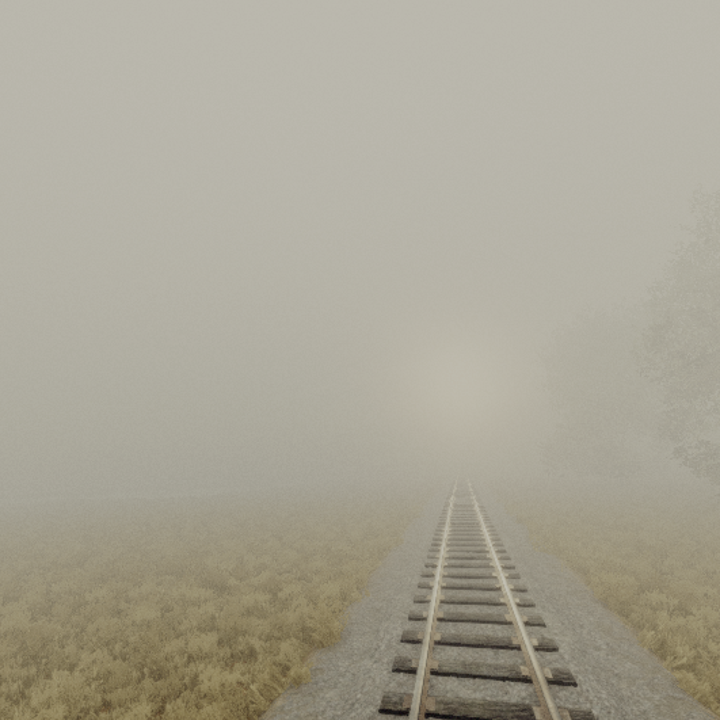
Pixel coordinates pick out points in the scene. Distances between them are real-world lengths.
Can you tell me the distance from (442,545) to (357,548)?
3.25m

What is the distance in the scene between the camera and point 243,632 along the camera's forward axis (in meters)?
8.72

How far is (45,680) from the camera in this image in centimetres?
704

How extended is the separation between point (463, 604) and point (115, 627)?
751 centimetres

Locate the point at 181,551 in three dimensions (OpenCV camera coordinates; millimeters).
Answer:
(-6917, 7453, 16107)

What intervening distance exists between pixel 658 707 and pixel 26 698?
9477 millimetres

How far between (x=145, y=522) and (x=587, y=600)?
25.4 m

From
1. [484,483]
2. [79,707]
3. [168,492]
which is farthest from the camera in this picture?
[168,492]

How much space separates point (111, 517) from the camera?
3006 cm

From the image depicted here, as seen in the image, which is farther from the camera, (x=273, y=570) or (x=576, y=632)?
(x=273, y=570)

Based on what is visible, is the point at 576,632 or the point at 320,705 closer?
the point at 320,705

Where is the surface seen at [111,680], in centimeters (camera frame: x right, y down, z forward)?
(-420, 544, 690)

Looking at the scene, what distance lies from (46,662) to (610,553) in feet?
52.5

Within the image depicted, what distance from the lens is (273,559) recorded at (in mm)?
15937

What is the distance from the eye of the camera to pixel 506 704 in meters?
5.23

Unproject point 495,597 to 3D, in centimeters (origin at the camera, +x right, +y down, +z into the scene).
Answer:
(295, 524, 934)

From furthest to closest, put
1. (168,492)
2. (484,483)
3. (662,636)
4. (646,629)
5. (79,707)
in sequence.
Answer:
(168,492), (484,483), (646,629), (662,636), (79,707)

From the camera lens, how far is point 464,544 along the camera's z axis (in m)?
15.2

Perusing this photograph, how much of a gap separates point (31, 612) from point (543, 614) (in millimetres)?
12180

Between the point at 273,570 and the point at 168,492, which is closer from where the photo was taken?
the point at 273,570
